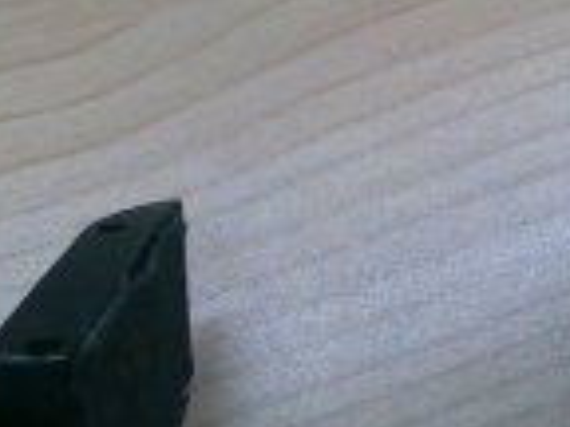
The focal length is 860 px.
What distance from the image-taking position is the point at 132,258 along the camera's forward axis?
3.17 inches

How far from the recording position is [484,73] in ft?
0.427

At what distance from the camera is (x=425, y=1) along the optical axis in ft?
0.453

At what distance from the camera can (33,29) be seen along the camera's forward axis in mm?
139

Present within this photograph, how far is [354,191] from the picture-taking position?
120 millimetres

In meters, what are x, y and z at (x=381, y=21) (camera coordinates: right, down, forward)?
(0.016, -0.031, 0.136)

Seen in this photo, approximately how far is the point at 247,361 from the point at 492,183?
42 mm

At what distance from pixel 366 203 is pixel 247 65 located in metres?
0.031

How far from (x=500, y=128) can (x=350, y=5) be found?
0.033m

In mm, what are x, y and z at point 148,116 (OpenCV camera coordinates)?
(-20, -14, 129)

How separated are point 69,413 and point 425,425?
5.1 centimetres

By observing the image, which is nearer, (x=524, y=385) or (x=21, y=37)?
(x=524, y=385)

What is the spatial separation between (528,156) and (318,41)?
3.7 cm

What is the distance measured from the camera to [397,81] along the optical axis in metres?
0.130

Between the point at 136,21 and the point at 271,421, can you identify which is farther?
the point at 136,21

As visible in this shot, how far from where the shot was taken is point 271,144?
125 mm

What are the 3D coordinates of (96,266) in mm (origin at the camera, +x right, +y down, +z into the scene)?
(-17, 5, 79)

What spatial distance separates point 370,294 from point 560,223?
0.093 feet

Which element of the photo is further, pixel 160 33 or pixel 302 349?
pixel 160 33

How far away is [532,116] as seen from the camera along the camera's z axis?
125 millimetres

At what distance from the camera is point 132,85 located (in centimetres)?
13.2
